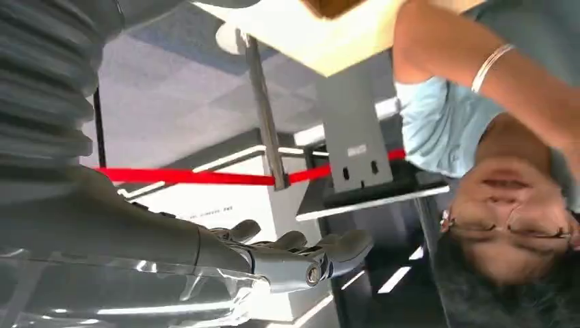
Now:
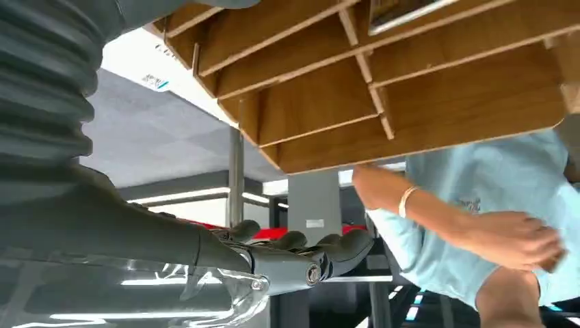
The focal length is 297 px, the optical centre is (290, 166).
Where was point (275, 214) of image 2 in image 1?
[311, 163]
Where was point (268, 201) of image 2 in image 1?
[302, 151]
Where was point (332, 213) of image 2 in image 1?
[373, 138]
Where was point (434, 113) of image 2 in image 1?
out of view
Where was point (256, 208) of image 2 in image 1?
[293, 160]
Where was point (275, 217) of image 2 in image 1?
[313, 166]
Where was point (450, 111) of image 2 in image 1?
out of view
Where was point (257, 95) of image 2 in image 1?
out of view
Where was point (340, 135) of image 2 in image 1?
out of view
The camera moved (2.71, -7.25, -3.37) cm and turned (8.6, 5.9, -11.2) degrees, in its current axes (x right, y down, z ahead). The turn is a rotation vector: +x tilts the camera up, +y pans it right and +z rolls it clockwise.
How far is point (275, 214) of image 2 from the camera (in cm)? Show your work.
In image 1: (311, 163)
Lens distortion: small
With the camera's turn undone = (311, 163) rotated by (-8.6, -5.9, 11.2) degrees = (276, 209)
Parallax in y = 209 - 214 = -5 px, too small to triangulate
Depth ~ 403.5 cm
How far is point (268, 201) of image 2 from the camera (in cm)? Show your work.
In image 1: (302, 151)
Lens distortion: small
With the camera's turn undone = (302, 151) rotated by (-8.6, -5.9, 11.2) degrees = (270, 195)
Parallax in y = 195 - 201 = -6 px, too small to triangulate
Depth ~ 394.3 cm
